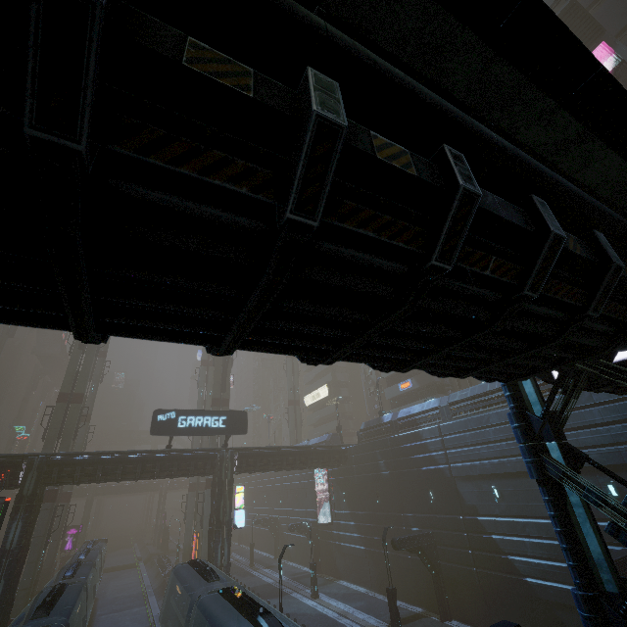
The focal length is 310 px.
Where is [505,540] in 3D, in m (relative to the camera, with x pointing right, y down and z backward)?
(11.48, 13.60, -18.80)

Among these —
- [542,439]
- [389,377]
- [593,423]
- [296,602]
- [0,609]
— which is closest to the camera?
[542,439]

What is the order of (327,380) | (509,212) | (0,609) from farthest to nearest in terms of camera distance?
(327,380)
(0,609)
(509,212)

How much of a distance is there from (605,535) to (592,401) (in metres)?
6.20

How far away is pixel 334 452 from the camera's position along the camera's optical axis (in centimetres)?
3303

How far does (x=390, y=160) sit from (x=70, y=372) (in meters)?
42.3

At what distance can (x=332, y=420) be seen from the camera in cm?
6103

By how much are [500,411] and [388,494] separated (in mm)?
13534

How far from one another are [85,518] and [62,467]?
181ft

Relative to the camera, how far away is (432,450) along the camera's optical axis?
958 inches

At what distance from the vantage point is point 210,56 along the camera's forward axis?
1.86 m

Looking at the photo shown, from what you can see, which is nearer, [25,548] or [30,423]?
[25,548]

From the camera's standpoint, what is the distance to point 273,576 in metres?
34.9

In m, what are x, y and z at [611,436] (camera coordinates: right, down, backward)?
(14.59, 6.01, -15.34)

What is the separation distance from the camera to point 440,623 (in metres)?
20.6

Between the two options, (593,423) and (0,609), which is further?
(0,609)

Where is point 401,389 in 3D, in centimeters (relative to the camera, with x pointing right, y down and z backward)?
(1158, 1003, -4141)

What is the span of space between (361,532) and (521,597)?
1487 cm

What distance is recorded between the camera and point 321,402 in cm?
6388

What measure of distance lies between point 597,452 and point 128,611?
142 feet

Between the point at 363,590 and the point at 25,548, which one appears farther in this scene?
the point at 363,590

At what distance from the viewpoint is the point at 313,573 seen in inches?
1091

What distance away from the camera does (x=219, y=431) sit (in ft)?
87.4
